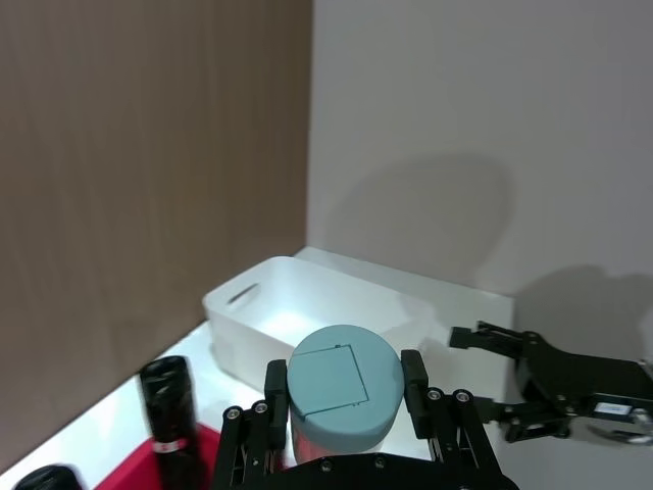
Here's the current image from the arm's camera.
From the camera's viewpoint, the closer of the surface at (159, 48) and the surface at (409, 197) is the surface at (159, 48).
The depth of the surface at (253, 436) is 16 cm.
From where the picture was taken, the surface at (450, 354) is about 66 cm away.
Seen from the camera, the surface at (410, 285) lies at a depth of 86 cm.
In this image, the depth of the surface at (378, 64) is roughly 78 cm.
